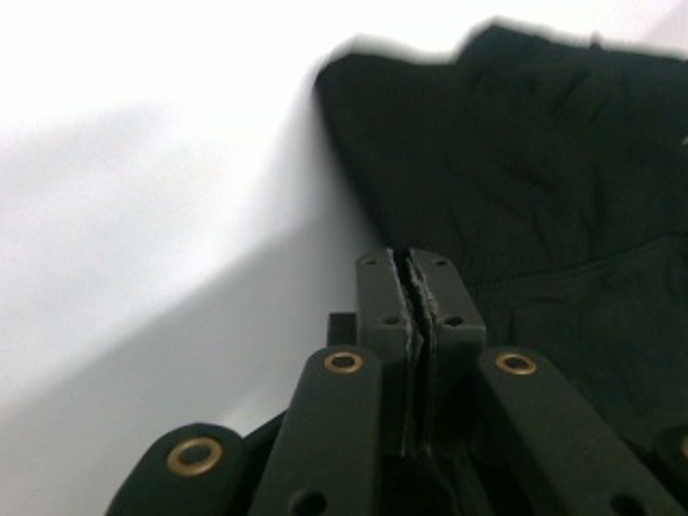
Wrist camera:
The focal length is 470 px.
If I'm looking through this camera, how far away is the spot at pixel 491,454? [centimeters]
I'd estimate 7.1 cm.
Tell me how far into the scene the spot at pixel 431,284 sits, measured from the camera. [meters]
The depth is 0.092 m.
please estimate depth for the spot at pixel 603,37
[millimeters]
I'd estimate 297 mm.
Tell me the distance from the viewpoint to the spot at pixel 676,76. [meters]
The spot at pixel 676,76 sits about 0.302 m away.
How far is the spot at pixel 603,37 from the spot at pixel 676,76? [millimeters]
It comes to 58 mm.
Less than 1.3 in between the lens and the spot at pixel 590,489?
no
